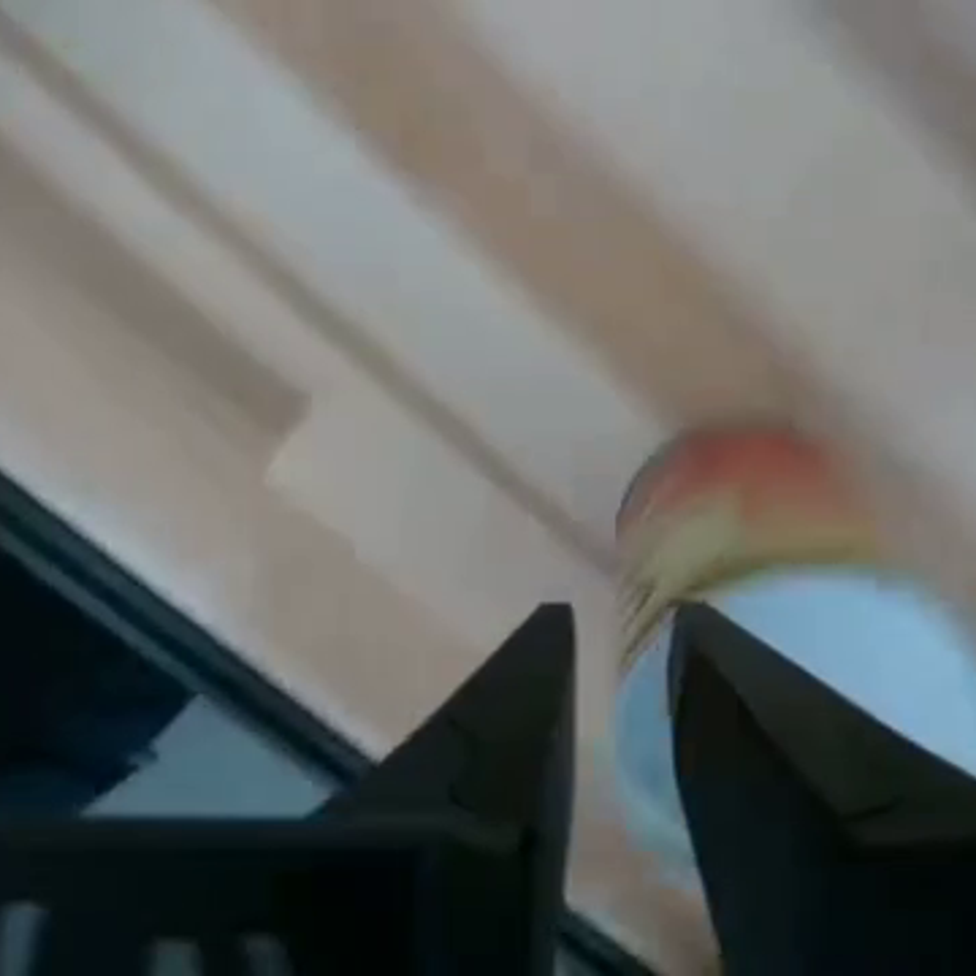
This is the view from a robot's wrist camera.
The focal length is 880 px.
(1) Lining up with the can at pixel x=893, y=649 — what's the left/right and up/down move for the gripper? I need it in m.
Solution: Right: 0.051 metres; down: 0.024 metres
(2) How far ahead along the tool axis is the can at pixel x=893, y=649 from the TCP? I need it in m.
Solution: Approx. 0.040 metres
